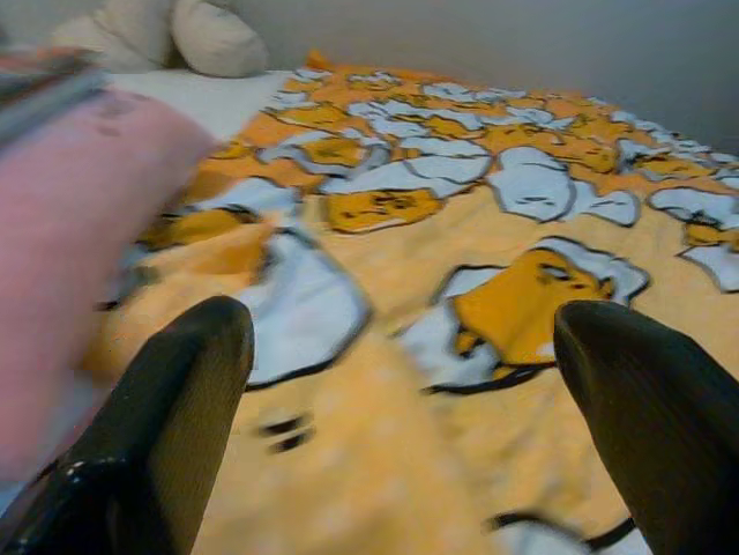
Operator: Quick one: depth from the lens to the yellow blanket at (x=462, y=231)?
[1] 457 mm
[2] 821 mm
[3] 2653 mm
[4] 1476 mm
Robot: 1
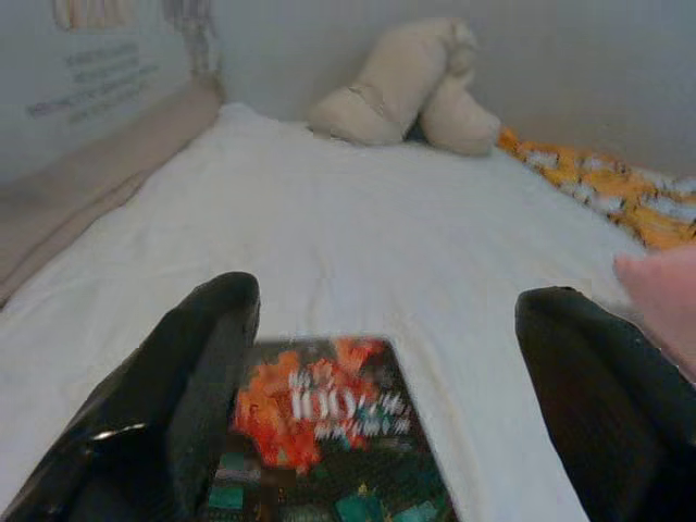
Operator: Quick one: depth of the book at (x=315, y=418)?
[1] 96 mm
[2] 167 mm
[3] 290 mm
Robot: 3
